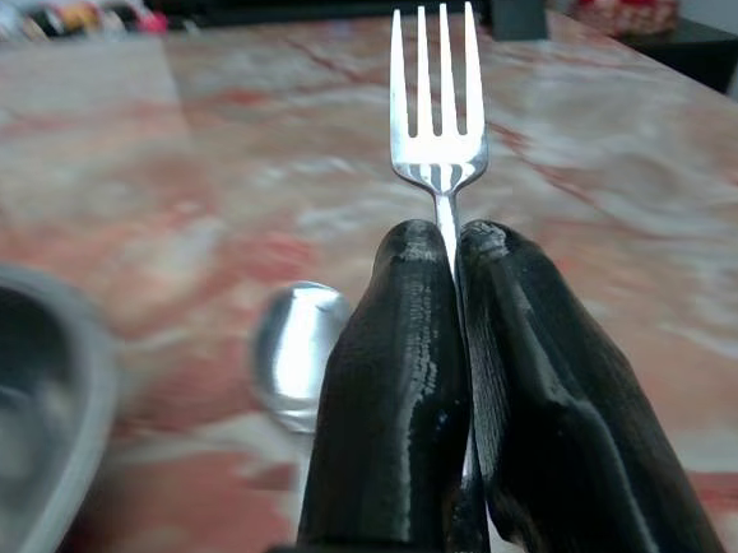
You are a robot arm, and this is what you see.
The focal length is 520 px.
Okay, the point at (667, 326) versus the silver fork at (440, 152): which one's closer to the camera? The silver fork at (440, 152)
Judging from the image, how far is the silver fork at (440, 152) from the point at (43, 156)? 389 mm
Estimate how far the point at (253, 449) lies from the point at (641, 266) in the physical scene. 195 mm
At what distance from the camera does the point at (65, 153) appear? 392 mm
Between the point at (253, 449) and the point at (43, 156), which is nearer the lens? The point at (253, 449)
